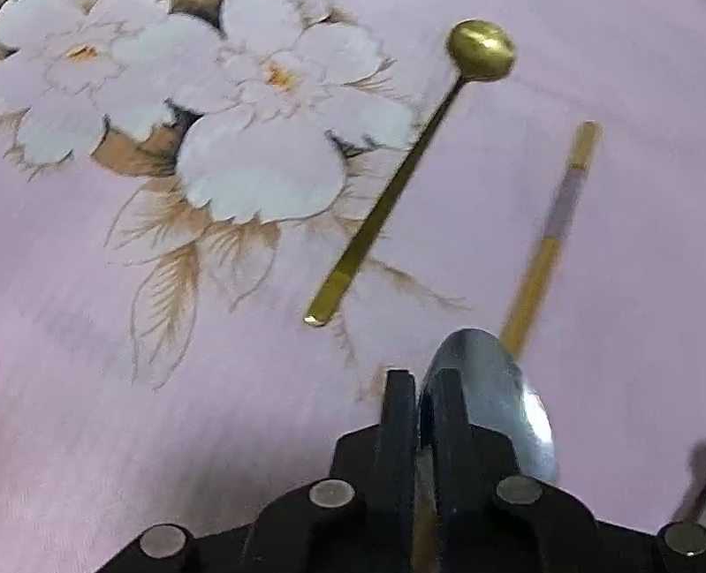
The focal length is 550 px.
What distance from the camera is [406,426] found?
0.099 metres

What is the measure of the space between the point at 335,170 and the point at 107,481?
10.8cm

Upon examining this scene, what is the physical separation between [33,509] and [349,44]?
0.181 m

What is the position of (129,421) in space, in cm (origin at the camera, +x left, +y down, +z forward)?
(5.4, 3.2, 11.9)

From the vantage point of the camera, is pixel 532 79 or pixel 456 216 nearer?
pixel 456 216

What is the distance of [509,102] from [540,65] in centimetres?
3.4

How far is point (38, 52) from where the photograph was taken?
160 millimetres

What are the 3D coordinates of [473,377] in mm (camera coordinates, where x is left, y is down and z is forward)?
(-28, 22, 127)

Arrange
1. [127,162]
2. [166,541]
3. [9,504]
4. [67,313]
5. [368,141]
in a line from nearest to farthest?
[166,541] → [9,504] → [67,313] → [127,162] → [368,141]

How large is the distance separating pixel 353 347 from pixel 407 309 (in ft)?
0.062

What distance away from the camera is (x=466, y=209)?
0.166 m

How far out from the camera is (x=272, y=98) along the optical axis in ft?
0.558

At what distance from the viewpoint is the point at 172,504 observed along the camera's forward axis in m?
0.113

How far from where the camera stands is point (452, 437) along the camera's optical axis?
0.307 feet

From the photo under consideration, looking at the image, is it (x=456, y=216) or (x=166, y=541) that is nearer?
(x=166, y=541)

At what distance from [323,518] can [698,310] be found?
0.528ft

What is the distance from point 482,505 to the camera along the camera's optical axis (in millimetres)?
76

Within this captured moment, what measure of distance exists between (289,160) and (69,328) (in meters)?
0.081

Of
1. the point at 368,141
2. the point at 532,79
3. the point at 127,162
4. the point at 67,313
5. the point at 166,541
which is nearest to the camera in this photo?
the point at 166,541

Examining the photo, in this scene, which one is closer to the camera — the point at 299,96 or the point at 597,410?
the point at 597,410

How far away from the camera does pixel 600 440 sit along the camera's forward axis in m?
0.140

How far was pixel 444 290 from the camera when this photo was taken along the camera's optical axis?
15.2 centimetres

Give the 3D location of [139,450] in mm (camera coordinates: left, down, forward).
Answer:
(51, 39, 117)
